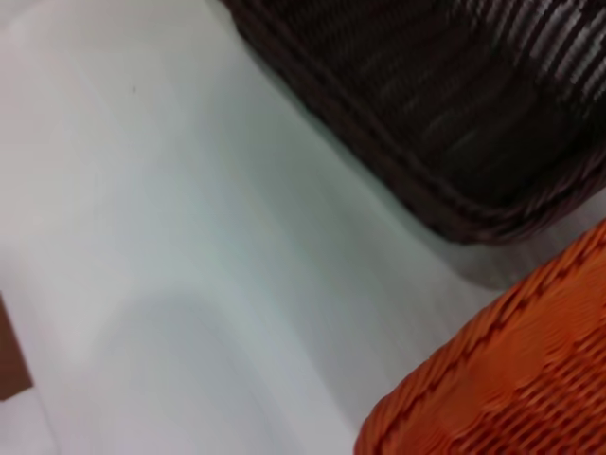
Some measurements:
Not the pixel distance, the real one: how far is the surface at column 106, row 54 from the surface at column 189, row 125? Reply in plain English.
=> 8.7 cm
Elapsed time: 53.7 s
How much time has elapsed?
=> 53.7 s
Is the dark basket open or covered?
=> The dark basket is open at the top.
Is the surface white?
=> Yes, the surface is whitish.
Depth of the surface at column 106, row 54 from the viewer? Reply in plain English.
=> Its depth is about 41.8 cm.
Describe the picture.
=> A blurry view of a pale surface with parts of a dark brown woven basket and an orange woven basket on the right.
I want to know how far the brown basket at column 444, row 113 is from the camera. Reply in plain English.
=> Maybe 40.2 cm.
